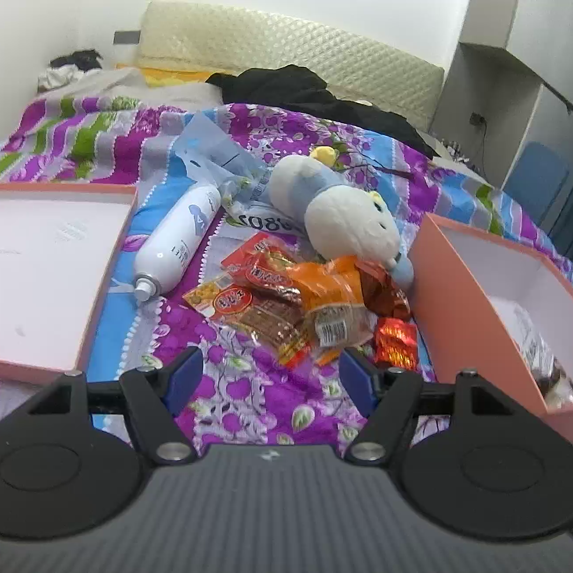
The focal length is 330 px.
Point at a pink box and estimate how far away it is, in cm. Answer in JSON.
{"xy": [506, 308], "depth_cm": 50.7}
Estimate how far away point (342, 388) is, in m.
0.306
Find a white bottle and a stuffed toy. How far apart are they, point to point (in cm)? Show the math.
White bottle: pixel (180, 243), depth ≈ 37.1 cm
Stuffed toy: pixel (342, 211), depth ≈ 39.5 cm
Gap in the image plane ≈ 19.7 cm
Depth gap = 39.5 - 37.1 = 2.4 cm
Total distance = √(gap in the image plane² + depth gap²) = √(19.7² + 2.4²) = 19.8 cm
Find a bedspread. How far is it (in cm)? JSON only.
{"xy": [237, 396], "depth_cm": 28.5}
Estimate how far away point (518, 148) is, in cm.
145.5
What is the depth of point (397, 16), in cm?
142.2
